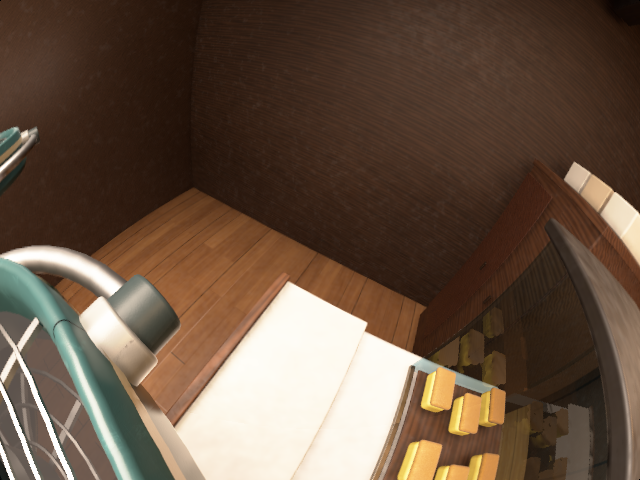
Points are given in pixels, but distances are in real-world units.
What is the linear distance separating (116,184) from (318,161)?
179.6 centimetres

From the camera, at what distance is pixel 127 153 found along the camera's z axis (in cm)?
152.3

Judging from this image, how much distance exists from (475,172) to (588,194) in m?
0.751

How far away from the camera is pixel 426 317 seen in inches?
69.69

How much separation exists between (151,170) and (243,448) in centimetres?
237.7

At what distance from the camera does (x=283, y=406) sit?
1.668 ft

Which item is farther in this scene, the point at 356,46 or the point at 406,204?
the point at 406,204

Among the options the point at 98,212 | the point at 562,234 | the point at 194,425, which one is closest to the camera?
the point at 562,234

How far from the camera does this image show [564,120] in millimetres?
775

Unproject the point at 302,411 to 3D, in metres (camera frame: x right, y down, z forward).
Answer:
(-0.045, 0.440, 0.509)

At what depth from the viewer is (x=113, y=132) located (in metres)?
1.291

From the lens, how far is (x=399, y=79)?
117.1 centimetres

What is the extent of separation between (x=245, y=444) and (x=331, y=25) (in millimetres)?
2001

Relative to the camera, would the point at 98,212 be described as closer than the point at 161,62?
No

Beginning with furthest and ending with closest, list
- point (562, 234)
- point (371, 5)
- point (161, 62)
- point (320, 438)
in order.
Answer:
point (161, 62) > point (371, 5) > point (320, 438) > point (562, 234)

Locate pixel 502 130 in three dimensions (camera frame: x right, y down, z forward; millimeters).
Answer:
(1093, -656, 1045)

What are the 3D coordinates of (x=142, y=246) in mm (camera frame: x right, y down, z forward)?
(-1616, 59, 1778)

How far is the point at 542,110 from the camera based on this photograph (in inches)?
32.87

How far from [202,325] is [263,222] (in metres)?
1.201

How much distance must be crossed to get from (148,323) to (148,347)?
1.1 cm

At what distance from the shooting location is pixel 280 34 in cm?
124.9

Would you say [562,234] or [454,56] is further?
[454,56]

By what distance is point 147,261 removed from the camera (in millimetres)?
1689
